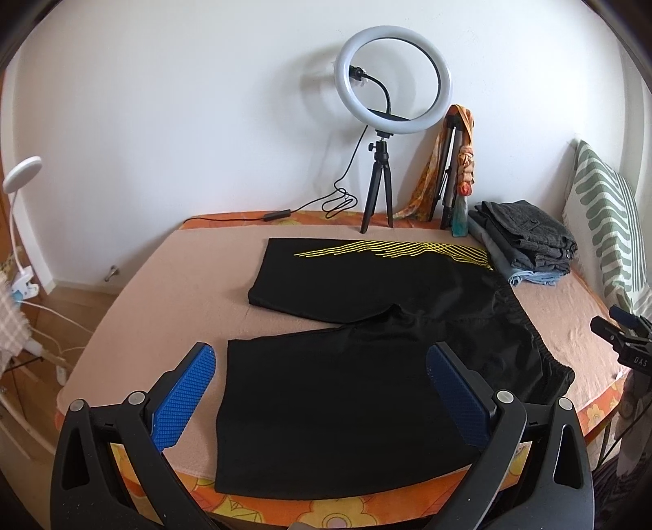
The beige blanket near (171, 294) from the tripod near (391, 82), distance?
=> 612 mm.
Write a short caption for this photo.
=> Black shorts laid out before a robot gripper
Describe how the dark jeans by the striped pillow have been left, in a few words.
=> Folded and stacked
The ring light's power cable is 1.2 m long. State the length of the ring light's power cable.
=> The ring light's power cable is 1.2 m long.
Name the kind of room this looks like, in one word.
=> Bedroom
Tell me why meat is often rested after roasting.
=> To keep it juicy
